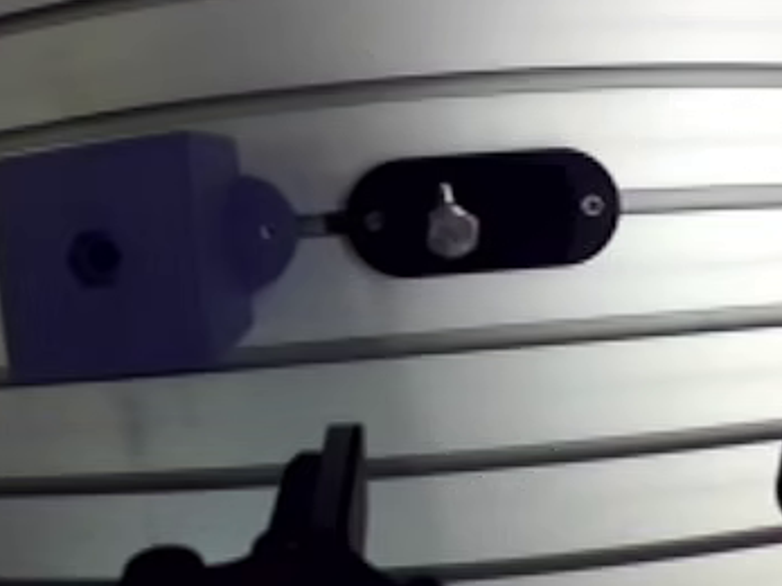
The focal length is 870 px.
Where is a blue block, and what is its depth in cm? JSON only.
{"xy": [107, 255], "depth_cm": 27.0}
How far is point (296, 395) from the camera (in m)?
0.35
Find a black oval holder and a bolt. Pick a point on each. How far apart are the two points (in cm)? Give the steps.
Black oval holder: pixel (535, 210), depth ≈ 32.1 cm
Bolt: pixel (447, 226), depth ≈ 28.2 cm
Offset across the image ≈ 3.6 cm
Depth offset = 32.1 - 28.2 = 3.9 cm
Total distance = √(offset across the image² + depth offset²) = √(3.6² + 3.9²) = 5.3 cm
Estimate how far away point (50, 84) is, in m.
0.32
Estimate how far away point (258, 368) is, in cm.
34.7
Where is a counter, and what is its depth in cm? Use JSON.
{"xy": [647, 400], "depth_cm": 34.9}
